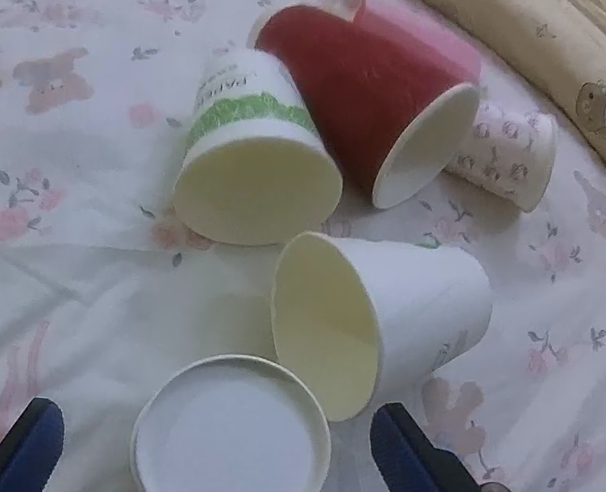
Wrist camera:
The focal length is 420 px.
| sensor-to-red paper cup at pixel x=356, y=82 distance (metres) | 0.20 |
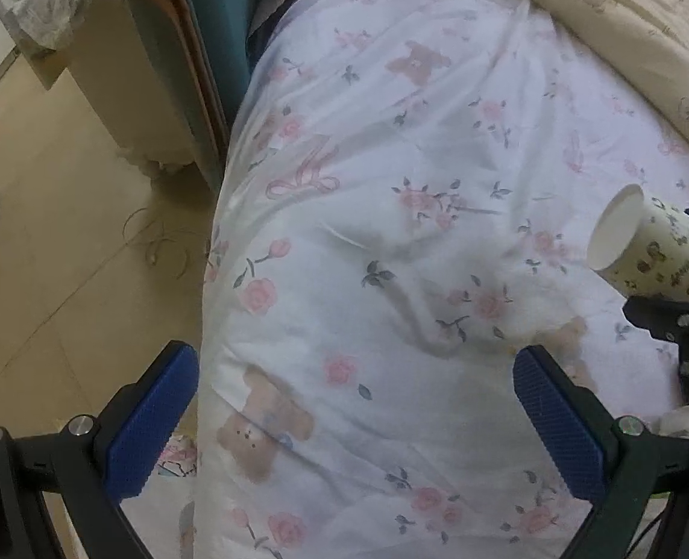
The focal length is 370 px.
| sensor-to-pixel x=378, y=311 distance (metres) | 0.22 |
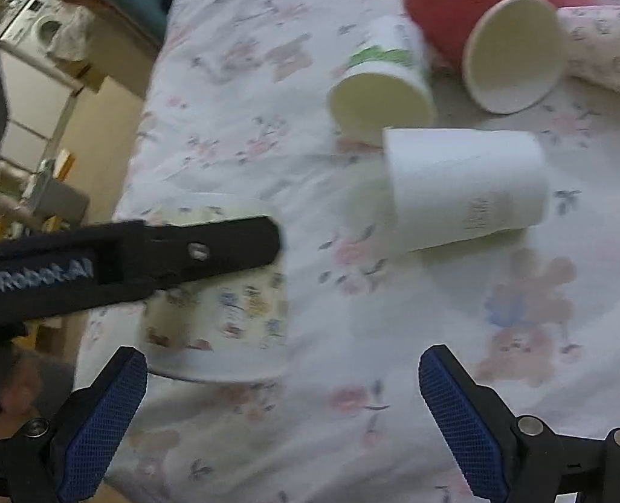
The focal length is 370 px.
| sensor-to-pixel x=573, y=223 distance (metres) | 0.18 |
